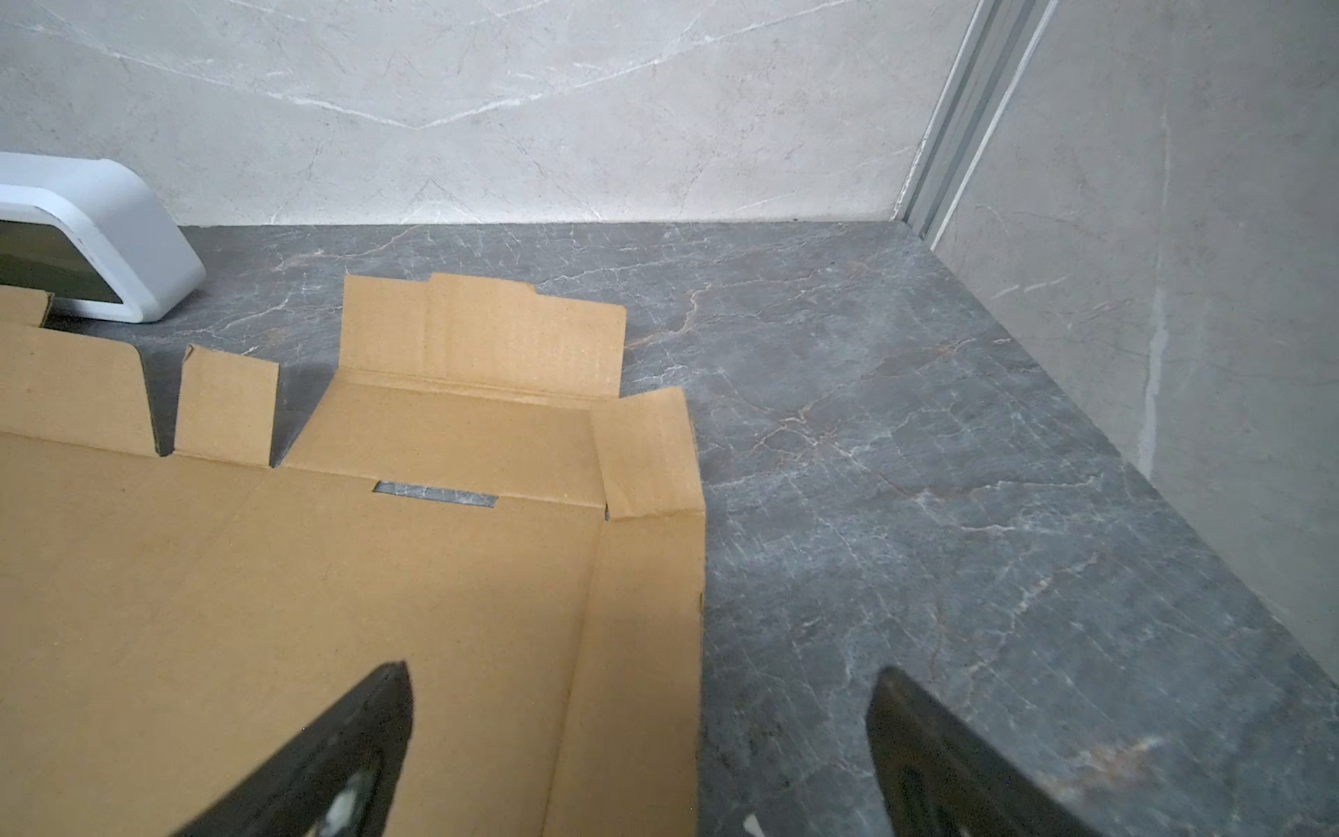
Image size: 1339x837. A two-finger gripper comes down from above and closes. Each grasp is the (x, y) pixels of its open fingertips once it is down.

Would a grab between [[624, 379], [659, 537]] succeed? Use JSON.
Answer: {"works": false, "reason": "slips"}

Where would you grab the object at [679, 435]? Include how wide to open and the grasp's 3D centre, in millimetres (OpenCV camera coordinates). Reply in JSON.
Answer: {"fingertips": [[569, 433], [728, 481]], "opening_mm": 76, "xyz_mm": [2, 16, 214]}

